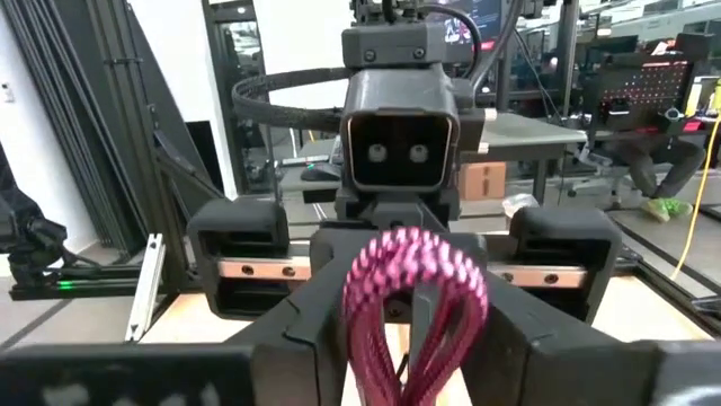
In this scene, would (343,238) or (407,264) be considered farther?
(343,238)

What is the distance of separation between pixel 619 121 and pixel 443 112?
218.2 centimetres

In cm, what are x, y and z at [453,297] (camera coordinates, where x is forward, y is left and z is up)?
(7.1, -1.7, -1.8)

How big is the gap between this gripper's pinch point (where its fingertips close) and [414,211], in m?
0.048

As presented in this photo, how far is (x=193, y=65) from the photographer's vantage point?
10.045 feet

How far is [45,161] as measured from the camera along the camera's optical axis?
2.347 meters

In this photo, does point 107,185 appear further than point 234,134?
No

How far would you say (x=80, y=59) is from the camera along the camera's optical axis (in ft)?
7.039

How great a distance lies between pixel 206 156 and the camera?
3.245 meters

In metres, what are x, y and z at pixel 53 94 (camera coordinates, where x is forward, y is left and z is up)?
(2.199, 1.920, 0.659)

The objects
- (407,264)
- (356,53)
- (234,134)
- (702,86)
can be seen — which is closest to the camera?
(407,264)

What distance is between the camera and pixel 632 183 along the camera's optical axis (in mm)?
2817

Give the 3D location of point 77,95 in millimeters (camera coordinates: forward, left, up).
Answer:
(2210, 1784, 655)

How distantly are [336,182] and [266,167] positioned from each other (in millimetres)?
2865

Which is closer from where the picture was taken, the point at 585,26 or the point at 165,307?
the point at 165,307

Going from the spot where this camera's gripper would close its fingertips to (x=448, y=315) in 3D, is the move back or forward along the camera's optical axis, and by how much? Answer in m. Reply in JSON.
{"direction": "back", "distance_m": 0.033}

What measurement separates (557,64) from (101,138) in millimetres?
3479

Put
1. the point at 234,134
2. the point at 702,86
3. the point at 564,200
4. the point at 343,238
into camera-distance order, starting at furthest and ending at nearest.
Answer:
the point at 234,134 → the point at 564,200 → the point at 702,86 → the point at 343,238

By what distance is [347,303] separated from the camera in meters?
0.073

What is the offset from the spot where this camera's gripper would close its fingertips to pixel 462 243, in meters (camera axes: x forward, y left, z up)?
(0.034, -0.027, 0.002)

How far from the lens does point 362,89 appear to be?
0.153m

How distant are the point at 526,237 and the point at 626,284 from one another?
1.617 feet

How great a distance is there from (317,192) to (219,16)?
116.67 inches

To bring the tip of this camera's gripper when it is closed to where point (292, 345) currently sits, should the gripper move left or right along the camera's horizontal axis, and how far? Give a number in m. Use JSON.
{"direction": "left", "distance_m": 0.022}

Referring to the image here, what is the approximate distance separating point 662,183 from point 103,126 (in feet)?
12.614

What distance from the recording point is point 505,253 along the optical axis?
0.165 m

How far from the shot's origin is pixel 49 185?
2364 millimetres
